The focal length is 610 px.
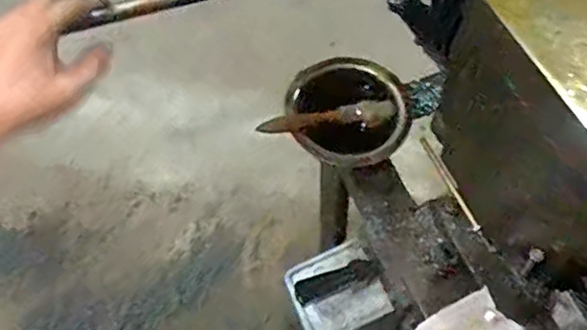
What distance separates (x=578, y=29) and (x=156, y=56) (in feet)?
4.138

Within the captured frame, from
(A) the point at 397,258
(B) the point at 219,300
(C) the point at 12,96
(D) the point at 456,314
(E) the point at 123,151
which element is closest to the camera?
(C) the point at 12,96

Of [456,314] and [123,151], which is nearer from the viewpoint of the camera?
[456,314]

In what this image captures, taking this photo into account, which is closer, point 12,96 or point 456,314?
point 12,96

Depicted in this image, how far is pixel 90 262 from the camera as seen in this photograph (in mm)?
1412

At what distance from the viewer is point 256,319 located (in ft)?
4.316

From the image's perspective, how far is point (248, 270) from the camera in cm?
138.3

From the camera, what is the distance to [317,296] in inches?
25.14

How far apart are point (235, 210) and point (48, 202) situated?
0.420 metres

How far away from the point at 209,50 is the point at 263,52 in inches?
6.16

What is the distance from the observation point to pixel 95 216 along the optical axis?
149.2 cm

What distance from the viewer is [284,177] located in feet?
4.707

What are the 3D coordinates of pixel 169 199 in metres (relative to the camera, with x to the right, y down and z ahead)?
(-0.286, 0.076, 1.467)

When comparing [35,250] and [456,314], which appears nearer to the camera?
[456,314]

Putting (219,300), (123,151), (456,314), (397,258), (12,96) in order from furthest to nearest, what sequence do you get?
(123,151) > (219,300) > (397,258) > (456,314) > (12,96)

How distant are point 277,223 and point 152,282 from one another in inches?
11.80

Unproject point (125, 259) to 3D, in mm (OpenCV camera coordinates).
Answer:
(-368, 205, 1408)

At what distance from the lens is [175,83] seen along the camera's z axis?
1605 mm

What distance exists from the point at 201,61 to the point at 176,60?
79 mm

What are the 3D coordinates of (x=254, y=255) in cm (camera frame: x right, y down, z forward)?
(-8.4, 20.0, 139.3)

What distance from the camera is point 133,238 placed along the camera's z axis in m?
1.432

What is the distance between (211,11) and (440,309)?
116.2cm

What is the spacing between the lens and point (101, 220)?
4.880 feet
